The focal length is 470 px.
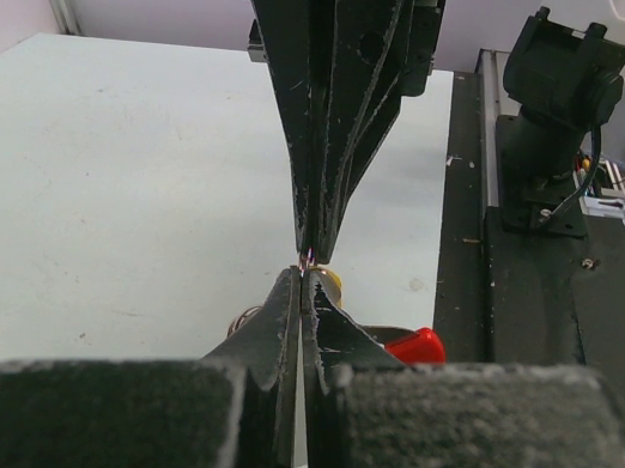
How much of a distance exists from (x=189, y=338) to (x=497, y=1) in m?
0.631

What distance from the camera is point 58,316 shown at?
34.7 centimetres

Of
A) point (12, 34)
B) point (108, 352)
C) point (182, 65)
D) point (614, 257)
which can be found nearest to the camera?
point (108, 352)

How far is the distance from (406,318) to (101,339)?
8.77 inches

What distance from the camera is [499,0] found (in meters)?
0.659

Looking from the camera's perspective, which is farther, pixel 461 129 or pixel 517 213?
pixel 461 129

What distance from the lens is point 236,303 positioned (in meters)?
0.358

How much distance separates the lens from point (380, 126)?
17.8cm

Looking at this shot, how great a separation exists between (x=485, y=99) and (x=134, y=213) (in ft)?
1.470

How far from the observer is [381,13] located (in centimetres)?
13.2

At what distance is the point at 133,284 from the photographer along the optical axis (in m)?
0.370

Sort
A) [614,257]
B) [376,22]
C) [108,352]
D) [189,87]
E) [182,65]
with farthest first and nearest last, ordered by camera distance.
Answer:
1. [182,65]
2. [189,87]
3. [614,257]
4. [108,352]
5. [376,22]

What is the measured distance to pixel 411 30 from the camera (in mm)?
163

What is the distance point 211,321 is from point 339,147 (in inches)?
9.00

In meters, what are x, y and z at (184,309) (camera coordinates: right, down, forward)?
(-0.096, 0.057, 0.353)

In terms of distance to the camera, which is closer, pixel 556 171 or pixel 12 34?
pixel 556 171

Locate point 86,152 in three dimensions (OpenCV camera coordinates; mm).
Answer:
(-249, -90, 506)

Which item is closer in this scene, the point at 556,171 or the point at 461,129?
the point at 556,171

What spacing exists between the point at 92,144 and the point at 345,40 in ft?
1.515

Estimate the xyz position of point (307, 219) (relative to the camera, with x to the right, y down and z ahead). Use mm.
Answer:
(-2, -5, 167)

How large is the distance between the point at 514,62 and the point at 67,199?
17.11 inches

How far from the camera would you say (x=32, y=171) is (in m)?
0.481

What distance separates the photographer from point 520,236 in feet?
1.352
